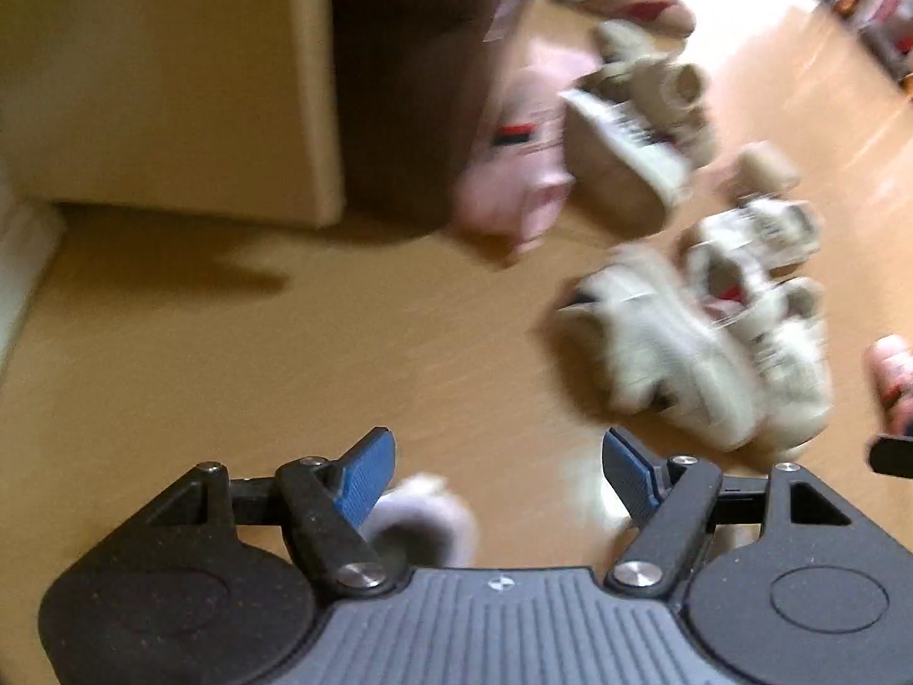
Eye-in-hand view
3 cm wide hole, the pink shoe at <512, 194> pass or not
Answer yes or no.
No.

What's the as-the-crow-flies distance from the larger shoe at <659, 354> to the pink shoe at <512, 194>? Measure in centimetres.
roughly 14.7 cm

